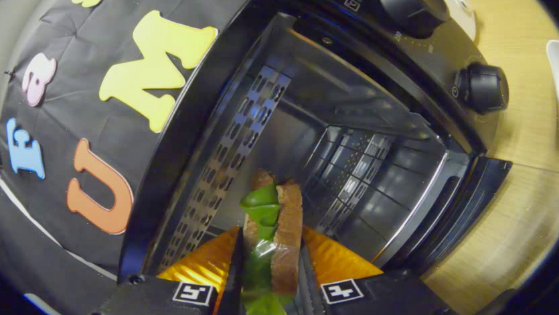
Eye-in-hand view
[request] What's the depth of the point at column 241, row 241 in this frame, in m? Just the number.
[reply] 0.123
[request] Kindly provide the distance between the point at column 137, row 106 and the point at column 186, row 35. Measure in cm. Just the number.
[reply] 26.2
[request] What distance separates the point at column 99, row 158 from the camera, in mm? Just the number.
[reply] 485
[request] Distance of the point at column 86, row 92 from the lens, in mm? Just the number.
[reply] 438
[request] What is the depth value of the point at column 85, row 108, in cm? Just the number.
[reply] 44.8
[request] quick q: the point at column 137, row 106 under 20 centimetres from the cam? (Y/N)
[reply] N
